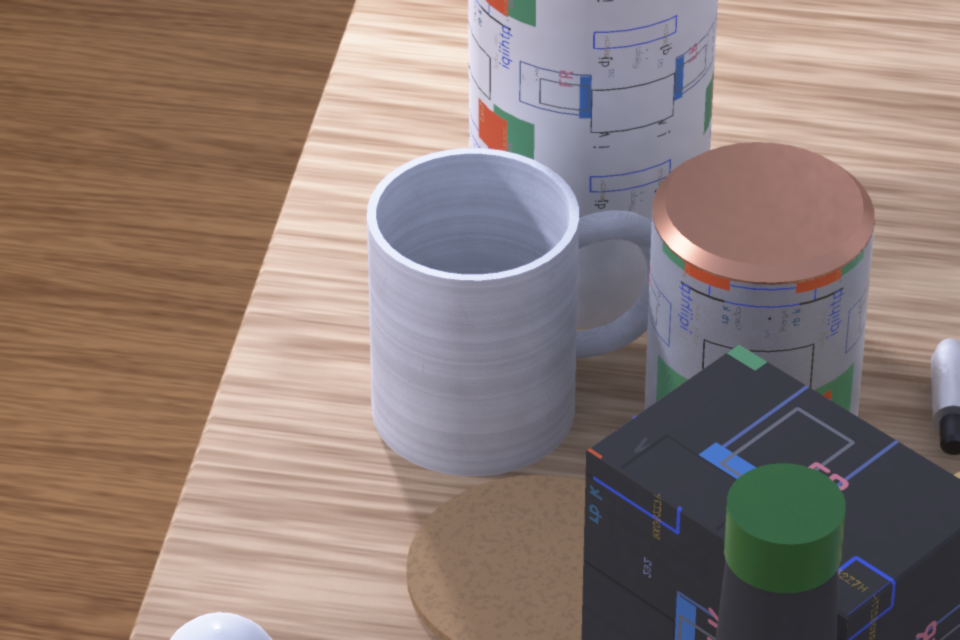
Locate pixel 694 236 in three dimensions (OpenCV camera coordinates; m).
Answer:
(0.070, -0.027, 1.195)

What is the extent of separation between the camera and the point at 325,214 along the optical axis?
1380 mm

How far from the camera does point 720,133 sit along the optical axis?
1.419 metres

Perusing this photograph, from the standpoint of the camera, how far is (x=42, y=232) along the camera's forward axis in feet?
7.810

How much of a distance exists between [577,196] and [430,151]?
13.4cm

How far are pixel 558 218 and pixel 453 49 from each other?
0.218 meters

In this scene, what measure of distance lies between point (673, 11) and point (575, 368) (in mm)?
131

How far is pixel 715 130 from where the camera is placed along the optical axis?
55.94 inches

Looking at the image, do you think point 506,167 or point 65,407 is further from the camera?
point 65,407

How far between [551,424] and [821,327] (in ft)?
0.381

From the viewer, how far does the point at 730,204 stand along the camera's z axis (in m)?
1.208

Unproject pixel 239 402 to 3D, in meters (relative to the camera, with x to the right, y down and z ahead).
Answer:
(-0.086, 0.029, 1.298)

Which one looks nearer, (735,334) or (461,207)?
(735,334)

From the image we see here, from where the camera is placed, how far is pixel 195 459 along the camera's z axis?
1.276 m

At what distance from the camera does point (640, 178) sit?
128.9 centimetres

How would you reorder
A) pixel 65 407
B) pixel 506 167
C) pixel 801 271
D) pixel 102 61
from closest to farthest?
pixel 801 271, pixel 506 167, pixel 65 407, pixel 102 61

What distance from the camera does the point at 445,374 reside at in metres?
1.240
